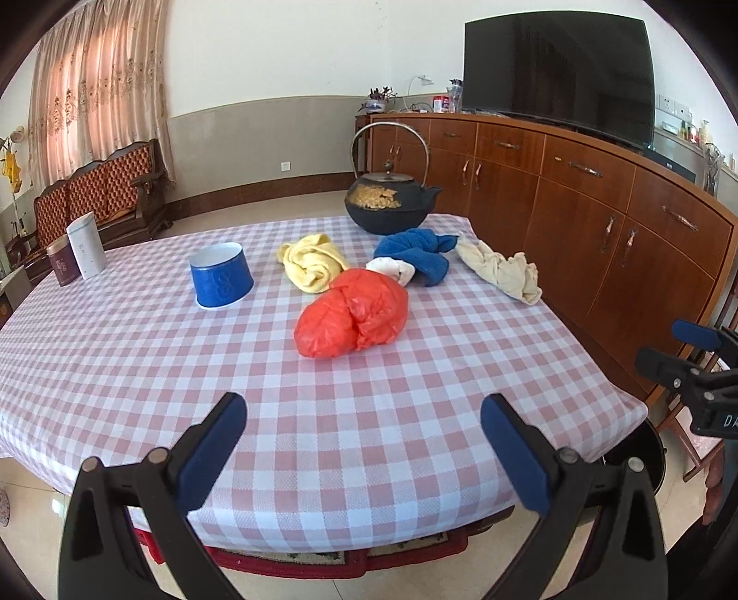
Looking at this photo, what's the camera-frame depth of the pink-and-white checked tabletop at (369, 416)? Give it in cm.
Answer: 19.5 cm
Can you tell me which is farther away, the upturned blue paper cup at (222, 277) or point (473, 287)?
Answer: point (473, 287)
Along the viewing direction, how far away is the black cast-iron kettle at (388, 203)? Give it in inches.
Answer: 16.0 in
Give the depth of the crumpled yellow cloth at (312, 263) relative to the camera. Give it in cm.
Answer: 31.5 cm
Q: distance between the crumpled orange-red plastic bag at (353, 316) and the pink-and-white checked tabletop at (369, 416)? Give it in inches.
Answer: 3.2 in
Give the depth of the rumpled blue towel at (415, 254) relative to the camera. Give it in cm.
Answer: 32.2 cm
